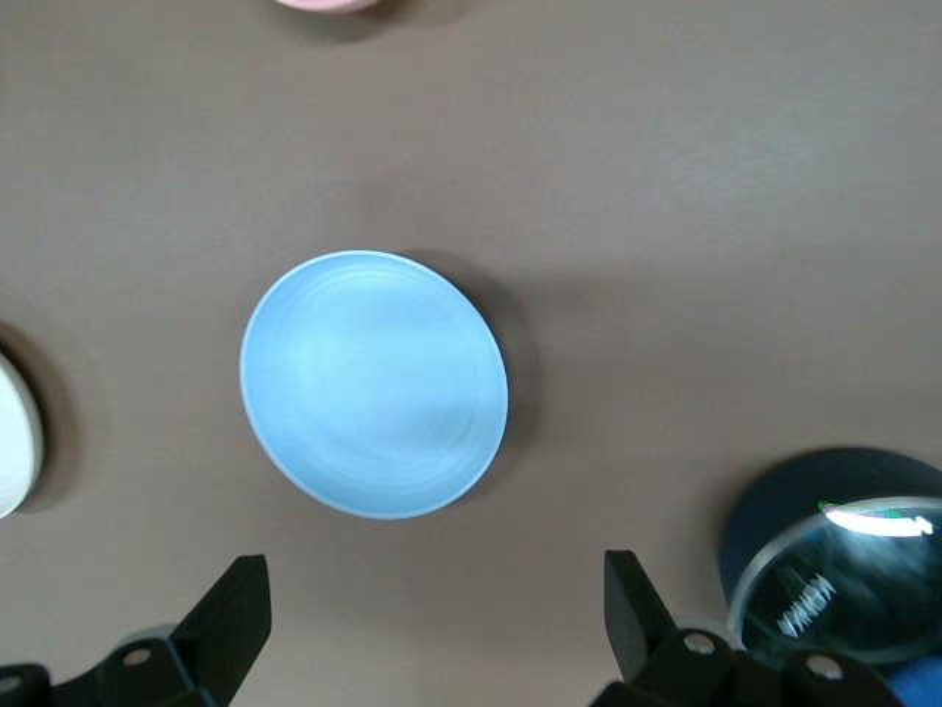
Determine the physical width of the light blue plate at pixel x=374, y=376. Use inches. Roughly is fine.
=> Probably around 8 inches.
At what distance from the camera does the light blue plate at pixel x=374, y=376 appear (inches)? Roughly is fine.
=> It's about 17 inches away.
